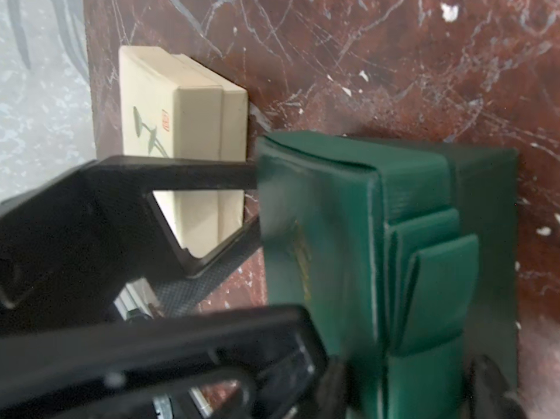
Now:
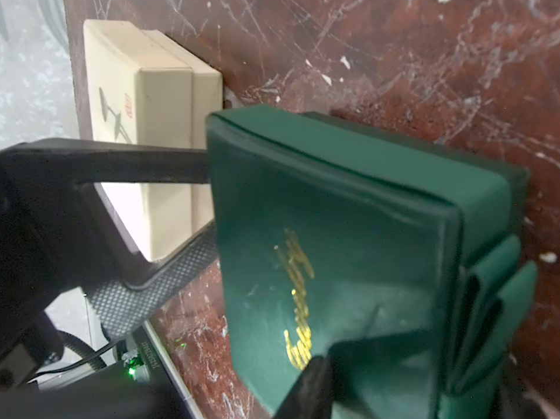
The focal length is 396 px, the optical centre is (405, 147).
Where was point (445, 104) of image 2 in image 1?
[452, 107]
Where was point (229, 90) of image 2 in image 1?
[253, 106]
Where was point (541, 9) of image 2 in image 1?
[530, 25]
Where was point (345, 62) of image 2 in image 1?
[364, 75]
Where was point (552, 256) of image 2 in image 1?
[547, 230]
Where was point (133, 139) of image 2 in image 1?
[168, 151]
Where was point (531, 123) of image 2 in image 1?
[526, 118]
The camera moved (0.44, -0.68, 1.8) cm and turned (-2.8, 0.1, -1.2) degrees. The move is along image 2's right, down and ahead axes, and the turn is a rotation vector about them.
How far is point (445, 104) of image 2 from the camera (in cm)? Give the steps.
Match in image 1: (452, 107)
Lens distortion: small
Without the rotation = (452, 107) rotated by (2.8, -0.1, 1.2) degrees = (453, 88)
Parallax in y = 88 - 104 = -16 px
Pixels from centre = 88 - 147 = -59 px
Depth = (focal length * move down - pixels from centre * move ahead) / parallax = (396 * (-0.68) - (-59) * 1.8) / (-16) = (-269.28 - (-106.2)) / (-16) = -163.08 / (-16) = 10.2 cm
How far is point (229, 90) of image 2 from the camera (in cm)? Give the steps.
Match in image 1: (253, 106)
Lens distortion: small
Without the rotation = (253, 106) rotated by (2.8, -0.1, 1.2) degrees = (252, 83)
Parallax in x = 252 - 229 = 23 px
Pixels from centre = 252 - 405 = -153 px
Depth = (focal length * move right - pixels from centre * move ahead) / parallax = (396 * 0.44 - (-153) * 1.8) / 23 = (174.24 - (-275.4)) / 23 = 449.64 / 23 = 19.5 cm
